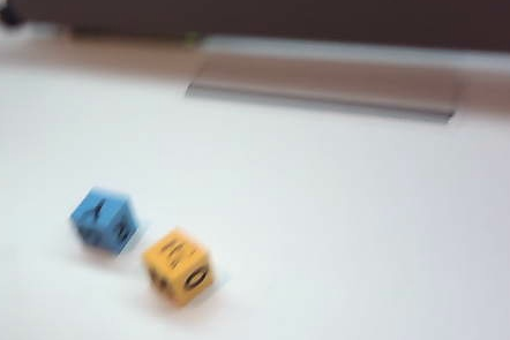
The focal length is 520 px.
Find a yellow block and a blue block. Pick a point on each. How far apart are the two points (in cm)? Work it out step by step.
Yellow block: pixel (177, 261), depth: about 51.4 cm
Blue block: pixel (104, 223), depth: about 56.7 cm
Gap in the image plane: about 8.8 cm
Depth gap = 56.7 - 51.4 = 5.3 cm
Total distance = sqrt(gap in the image plane^2 + depth gap^2) = sqrt(8.8^2 + 5.3^2) = 10.3 cm
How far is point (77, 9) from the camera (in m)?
0.941
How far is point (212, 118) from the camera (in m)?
0.747
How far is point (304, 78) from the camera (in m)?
0.771
